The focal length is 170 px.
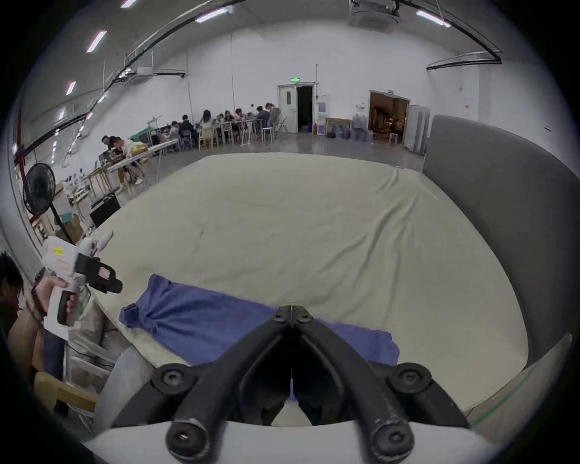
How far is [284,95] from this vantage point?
5.35 meters

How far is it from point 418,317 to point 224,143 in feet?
19.93

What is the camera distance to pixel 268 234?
50.5 cm

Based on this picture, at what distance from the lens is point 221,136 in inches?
191.62

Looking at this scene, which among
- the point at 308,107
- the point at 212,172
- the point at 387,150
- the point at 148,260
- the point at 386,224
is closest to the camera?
the point at 148,260

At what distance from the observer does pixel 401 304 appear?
304 mm

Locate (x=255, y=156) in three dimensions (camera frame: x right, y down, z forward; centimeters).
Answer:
(-27.7, -60.6, 127.6)

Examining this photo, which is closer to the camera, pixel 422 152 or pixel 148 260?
pixel 148 260

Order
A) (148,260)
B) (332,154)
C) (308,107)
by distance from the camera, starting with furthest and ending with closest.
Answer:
(308,107), (332,154), (148,260)

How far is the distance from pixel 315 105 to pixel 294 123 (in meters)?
1.14

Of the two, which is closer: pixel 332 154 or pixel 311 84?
pixel 332 154

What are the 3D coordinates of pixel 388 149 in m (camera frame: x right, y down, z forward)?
(3.235, -2.730, 4.649)

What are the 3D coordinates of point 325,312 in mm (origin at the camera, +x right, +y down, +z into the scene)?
(70, 159, 312)

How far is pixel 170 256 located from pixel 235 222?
9.34 inches

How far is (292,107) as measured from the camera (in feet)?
18.41

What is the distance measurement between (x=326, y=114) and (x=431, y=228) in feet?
22.05

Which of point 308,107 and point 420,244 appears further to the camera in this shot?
point 308,107

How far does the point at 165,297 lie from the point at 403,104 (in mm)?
8393

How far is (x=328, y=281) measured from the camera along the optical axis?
370 millimetres

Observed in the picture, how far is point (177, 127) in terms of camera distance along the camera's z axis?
14.440 ft

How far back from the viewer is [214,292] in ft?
1.07

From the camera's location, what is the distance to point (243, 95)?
5468 mm

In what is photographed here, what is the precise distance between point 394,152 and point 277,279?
19.236 ft
